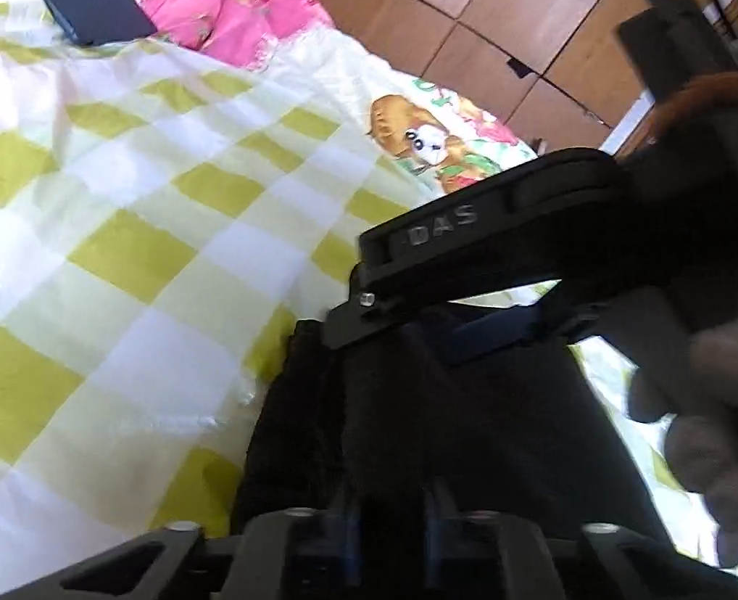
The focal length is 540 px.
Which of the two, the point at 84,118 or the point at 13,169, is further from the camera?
the point at 84,118

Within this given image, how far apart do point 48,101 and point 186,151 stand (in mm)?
111

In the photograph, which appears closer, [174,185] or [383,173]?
[174,185]

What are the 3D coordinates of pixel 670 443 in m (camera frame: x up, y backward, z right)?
(-0.042, -0.142, 0.092)

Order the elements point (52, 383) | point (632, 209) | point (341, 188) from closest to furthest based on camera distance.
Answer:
point (632, 209) < point (52, 383) < point (341, 188)

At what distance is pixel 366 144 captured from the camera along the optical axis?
22.19 inches

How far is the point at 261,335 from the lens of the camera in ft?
0.879

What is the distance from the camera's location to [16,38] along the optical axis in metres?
0.331

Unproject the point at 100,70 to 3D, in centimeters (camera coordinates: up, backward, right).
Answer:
(20.4, -39.6, -23.1)

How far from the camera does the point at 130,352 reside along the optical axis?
0.719ft

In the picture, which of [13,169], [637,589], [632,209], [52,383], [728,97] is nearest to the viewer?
[637,589]

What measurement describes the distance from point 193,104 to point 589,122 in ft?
6.892

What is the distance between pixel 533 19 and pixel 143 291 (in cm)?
220.5

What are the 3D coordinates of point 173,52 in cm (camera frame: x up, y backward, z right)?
(28.4, -54.0, -22.1)

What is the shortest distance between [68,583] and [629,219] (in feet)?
0.480

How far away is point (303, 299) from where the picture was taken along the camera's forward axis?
12.13 inches

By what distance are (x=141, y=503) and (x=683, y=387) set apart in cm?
18.3

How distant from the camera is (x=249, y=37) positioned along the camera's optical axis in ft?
2.172

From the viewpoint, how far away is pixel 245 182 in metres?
0.380

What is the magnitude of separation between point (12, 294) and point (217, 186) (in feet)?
0.576

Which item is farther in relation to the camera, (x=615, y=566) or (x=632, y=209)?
(x=632, y=209)

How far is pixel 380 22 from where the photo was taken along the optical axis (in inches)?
81.18

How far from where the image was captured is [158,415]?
0.203 m
